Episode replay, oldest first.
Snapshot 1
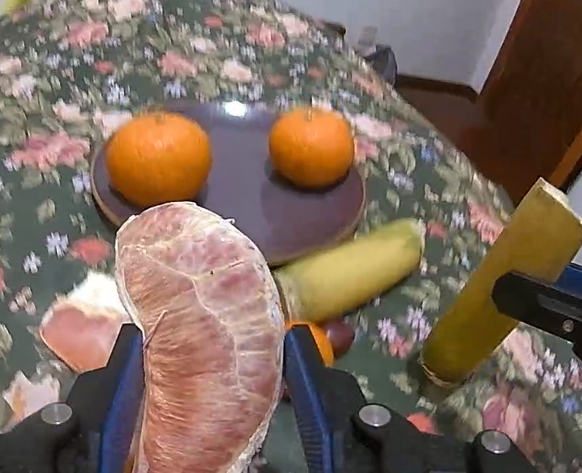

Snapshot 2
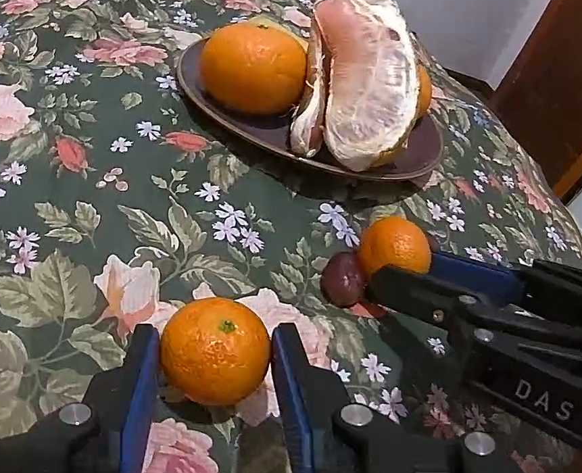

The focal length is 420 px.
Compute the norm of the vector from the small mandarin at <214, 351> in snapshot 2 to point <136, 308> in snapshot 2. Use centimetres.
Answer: 4.8
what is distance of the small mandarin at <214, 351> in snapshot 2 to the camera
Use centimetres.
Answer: 11.0
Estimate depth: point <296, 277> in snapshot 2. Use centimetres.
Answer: 18.9
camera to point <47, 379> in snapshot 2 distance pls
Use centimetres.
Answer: 10.6
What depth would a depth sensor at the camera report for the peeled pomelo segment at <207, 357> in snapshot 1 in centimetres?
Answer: 10.8
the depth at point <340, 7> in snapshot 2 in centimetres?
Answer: 22.1
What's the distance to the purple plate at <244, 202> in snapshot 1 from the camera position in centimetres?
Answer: 28.6
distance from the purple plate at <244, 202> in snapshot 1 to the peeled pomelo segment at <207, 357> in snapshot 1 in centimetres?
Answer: 18.7
